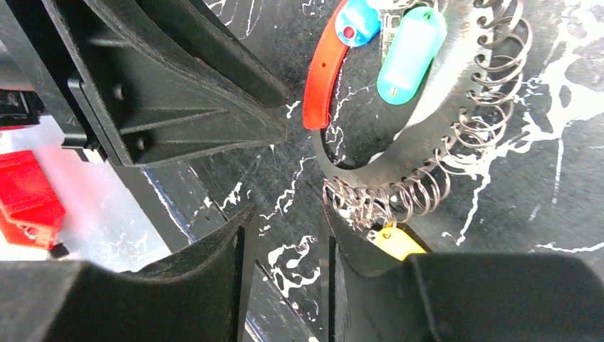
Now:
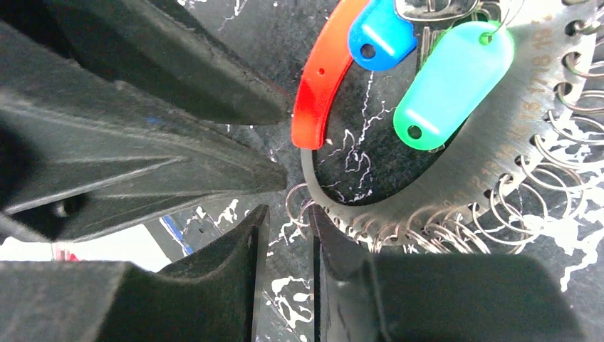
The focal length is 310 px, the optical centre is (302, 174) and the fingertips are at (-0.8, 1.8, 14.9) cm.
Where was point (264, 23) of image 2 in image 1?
[267, 40]
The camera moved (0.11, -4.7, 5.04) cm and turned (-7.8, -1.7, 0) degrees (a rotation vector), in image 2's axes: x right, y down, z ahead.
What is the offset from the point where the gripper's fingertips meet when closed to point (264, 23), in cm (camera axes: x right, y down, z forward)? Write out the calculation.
Same point in image 1: (267, 40)
Lens distortion: small
Corrected for the turn = (267, 40) rotated by (7.8, 1.7, 0) degrees = (274, -13)
Disparity in y = -13 - 23 = -36 px
Pixels from centre = -13 - 174 = -187 px
Depth = (focal length · move down - pixels from centre · move ahead) / disparity = (310 · (-4.7) - (-187) · 5.04) / (-36) = (-1457 - (-942.48)) / (-36) = -514.52 / (-36) = 14.3 cm
Right of the camera = (x - centre x) · depth / focal length = (264 - 302) · 14.3 / 310 = -1.8 cm
Down from the camera = (y - centre y) · depth / focal length = (23 - 174) · 14.3 / 310 = -7.0 cm
From the fingertips = (right, down, depth) - fingertips = (-1.8, -7.0, 14.3) - (-0.8, 1.8, 14.9) = (-1.0, -8.8, -0.6) cm
Between the fingers? no
